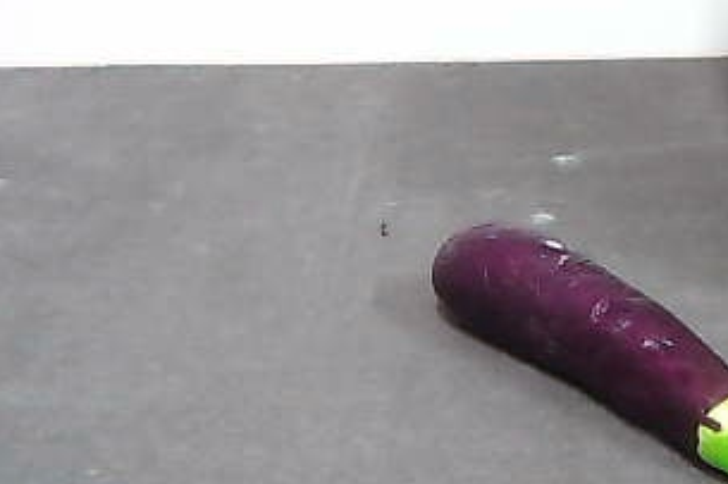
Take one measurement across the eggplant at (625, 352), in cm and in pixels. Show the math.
True size ≈ 3.6 cm
Edges: (600, 397), (653, 304)
Apparent size = sqrt((653 - 600)^2 + (397 - 304)^2) = 107 px
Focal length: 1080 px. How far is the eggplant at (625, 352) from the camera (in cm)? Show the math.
Depth = focal length * true size / apparent size = 1080 * 3.6 / 107 = 36.3 cm
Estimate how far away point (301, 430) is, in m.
0.37
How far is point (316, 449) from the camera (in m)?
0.36
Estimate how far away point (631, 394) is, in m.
0.36
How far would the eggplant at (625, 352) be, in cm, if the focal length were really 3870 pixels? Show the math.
Depth = focal length * true size / apparent size = 3870 * 3.6 / 107 = 130.2 cm
